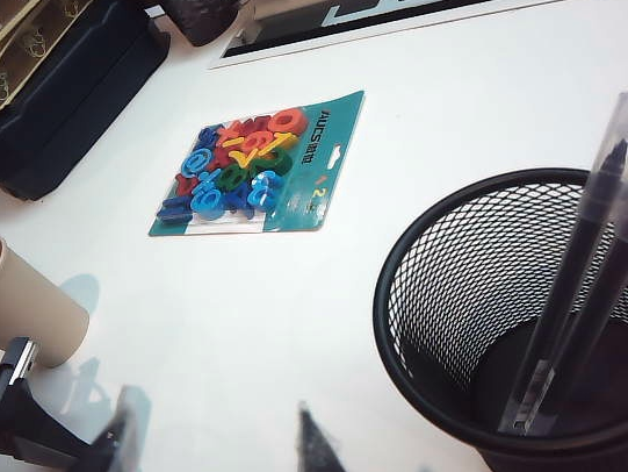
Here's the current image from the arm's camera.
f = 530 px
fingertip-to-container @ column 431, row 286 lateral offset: right: 6.9 cm
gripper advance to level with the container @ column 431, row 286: 9.1 cm
